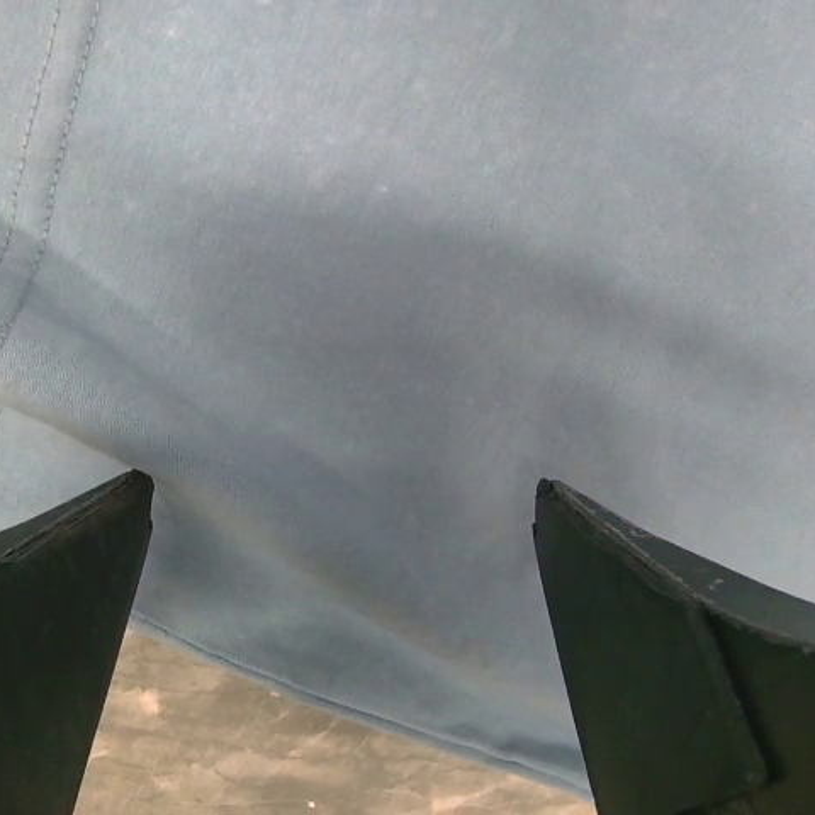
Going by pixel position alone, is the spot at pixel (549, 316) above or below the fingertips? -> above
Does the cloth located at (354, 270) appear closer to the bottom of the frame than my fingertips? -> no
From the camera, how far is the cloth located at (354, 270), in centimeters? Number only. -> 15.1
